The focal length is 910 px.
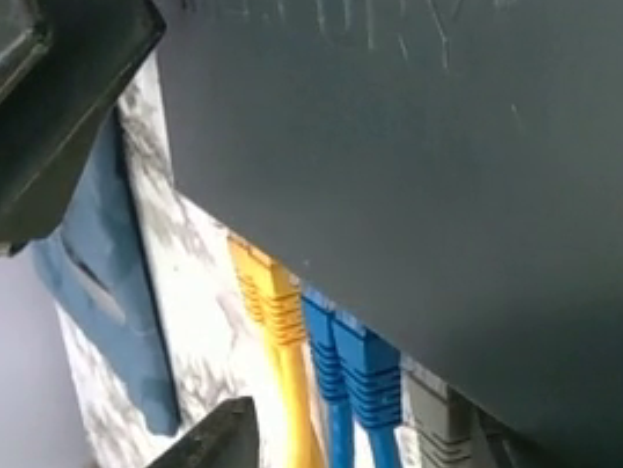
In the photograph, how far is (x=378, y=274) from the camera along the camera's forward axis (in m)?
0.137

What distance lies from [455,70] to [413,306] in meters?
0.037

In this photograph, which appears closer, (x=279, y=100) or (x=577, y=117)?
(x=577, y=117)

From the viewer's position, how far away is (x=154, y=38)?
0.602 ft

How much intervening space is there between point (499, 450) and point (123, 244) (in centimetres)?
28.0

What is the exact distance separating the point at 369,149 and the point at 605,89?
0.050 meters

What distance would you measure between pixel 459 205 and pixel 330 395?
8.4 centimetres

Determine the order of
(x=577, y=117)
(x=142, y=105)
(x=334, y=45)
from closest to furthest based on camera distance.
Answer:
(x=577, y=117) < (x=334, y=45) < (x=142, y=105)

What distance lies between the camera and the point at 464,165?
11.0cm

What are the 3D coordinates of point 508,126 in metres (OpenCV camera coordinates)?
(0.022, -0.012, 0.100)

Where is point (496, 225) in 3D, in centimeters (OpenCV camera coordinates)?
(2.2, -0.1, 10.7)

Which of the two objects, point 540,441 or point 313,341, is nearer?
point 540,441

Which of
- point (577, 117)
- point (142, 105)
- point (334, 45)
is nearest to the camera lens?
point (577, 117)

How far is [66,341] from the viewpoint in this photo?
67.7 centimetres

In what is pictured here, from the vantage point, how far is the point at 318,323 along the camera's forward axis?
18.4cm

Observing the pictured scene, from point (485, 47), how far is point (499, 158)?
0.012 metres

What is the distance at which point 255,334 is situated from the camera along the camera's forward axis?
27.9 centimetres

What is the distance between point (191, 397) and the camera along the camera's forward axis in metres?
0.374

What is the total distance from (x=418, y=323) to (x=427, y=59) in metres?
0.038

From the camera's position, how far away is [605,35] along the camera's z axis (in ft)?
0.275

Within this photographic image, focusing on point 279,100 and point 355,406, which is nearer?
point 279,100

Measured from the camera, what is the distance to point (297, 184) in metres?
0.157

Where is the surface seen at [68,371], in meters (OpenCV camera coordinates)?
(-0.189, 0.109, 0.728)
